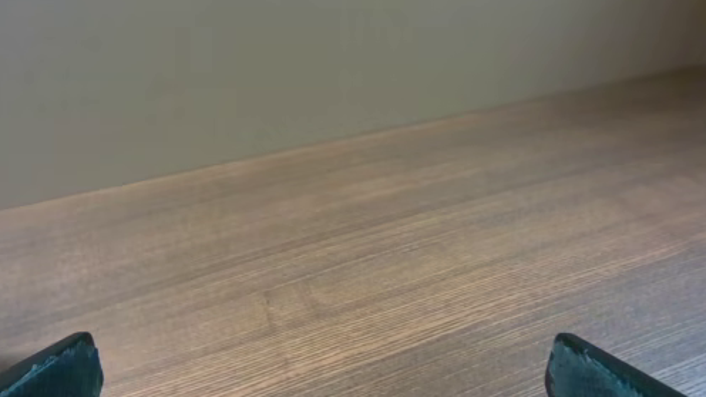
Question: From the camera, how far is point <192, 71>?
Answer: 54.2cm

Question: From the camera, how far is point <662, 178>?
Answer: 52.8cm

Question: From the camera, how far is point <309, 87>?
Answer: 61.0cm

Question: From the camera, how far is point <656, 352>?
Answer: 31.8cm

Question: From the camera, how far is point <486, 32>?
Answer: 67.9cm

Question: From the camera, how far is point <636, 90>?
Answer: 79.4cm

